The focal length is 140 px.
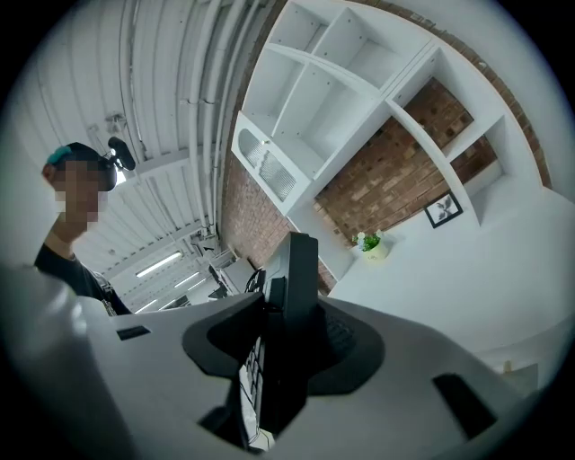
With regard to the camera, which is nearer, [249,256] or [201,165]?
[201,165]

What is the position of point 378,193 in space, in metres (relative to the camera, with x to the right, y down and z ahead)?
(0.516, -0.191, 0.668)

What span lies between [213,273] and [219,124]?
3.048 m

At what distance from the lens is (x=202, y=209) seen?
225.6 centimetres

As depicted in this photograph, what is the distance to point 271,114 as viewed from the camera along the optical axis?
30.98 inches

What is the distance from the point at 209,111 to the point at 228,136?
0.470 metres

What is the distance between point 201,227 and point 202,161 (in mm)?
1984

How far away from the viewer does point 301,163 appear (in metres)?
0.611

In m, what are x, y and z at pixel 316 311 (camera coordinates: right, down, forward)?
(0.021, 0.059, 0.087)

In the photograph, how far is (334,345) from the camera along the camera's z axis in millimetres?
64

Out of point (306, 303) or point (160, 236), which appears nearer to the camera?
point (306, 303)

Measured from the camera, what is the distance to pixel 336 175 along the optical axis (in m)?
0.799

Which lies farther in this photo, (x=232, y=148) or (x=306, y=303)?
(x=232, y=148)

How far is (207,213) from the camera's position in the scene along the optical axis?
265.0cm

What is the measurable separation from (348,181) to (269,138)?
0.512 m

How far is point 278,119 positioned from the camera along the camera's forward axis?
542 millimetres

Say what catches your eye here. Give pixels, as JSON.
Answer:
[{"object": "keyboard", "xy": [256, 377]}]

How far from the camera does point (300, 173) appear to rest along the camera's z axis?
1.939ft
